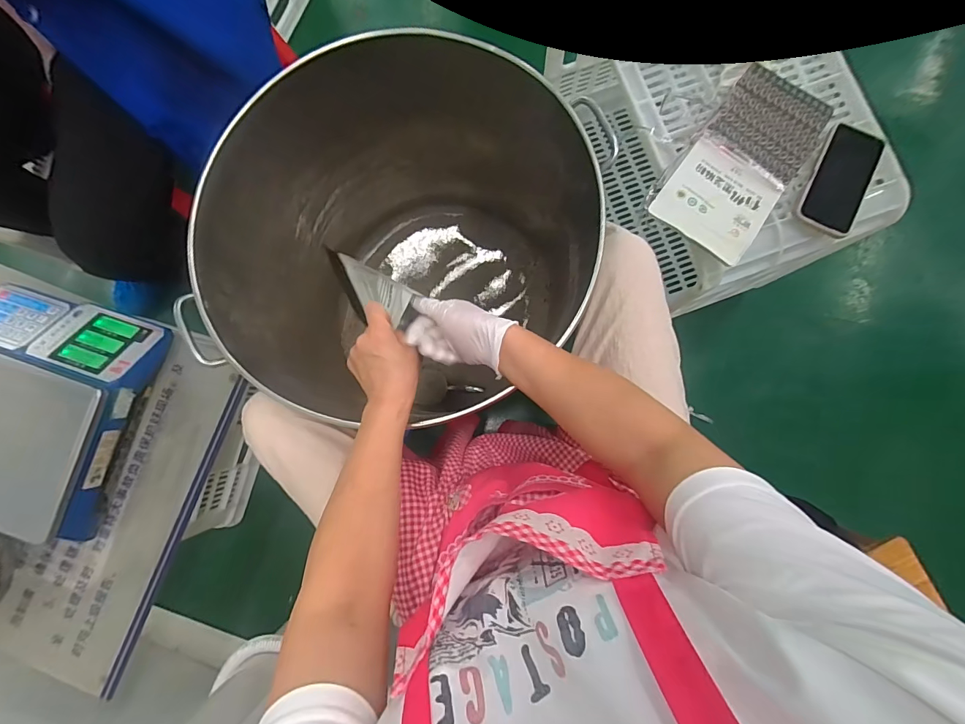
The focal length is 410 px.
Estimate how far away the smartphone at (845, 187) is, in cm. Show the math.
Opposite edges: (863, 131), (819, 229)
Real span across the line of sight ≈ 15.3 cm
Apparent span = √((863 - 819)² + (229 - 131)²) = 107 px
Distance = focal length × real span / apparent span = 410 × 15.3 / 107 = 58.6 cm
